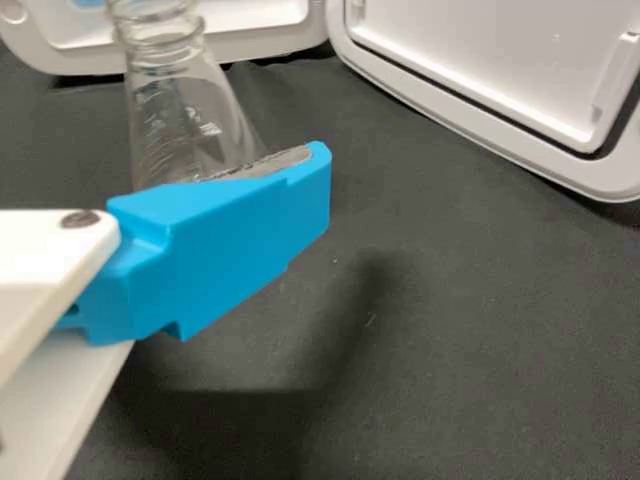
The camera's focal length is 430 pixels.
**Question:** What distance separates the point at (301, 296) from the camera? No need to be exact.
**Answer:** About 22 centimeters.

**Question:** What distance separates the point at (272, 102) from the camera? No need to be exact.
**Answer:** About 33 centimeters.

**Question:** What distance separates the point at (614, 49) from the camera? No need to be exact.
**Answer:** About 19 centimeters.

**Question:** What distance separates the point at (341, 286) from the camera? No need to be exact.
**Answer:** About 22 centimeters.

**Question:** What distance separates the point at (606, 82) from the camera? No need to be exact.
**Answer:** About 20 centimeters.

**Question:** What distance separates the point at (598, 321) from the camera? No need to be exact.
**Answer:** About 20 centimeters.

